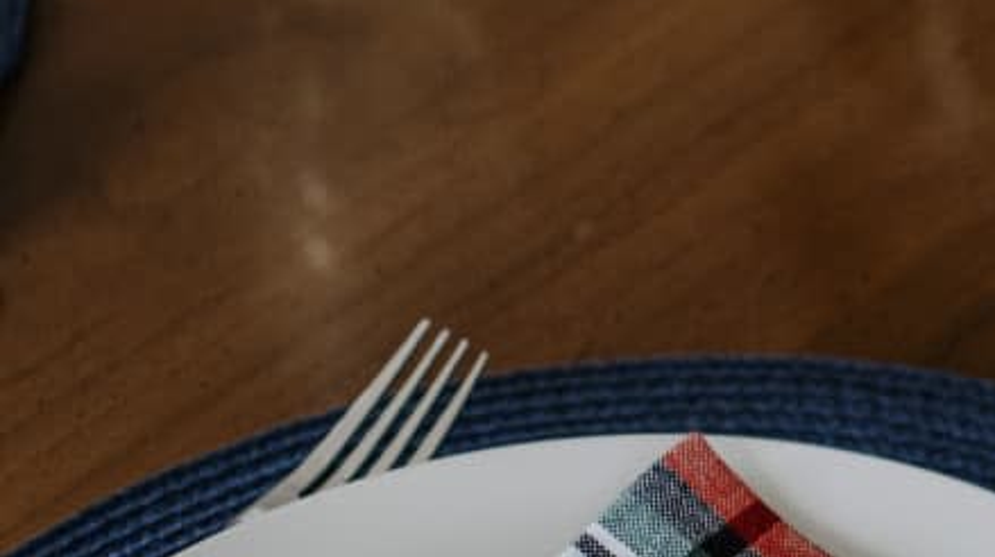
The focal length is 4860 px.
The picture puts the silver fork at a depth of 101.1 cm.
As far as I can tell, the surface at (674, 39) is 114.3 cm from the camera.
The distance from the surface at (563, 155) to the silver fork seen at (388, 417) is 11.8 cm.
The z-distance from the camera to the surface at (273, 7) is 116.1 cm.
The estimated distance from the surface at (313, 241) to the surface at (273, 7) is 9.2 cm.
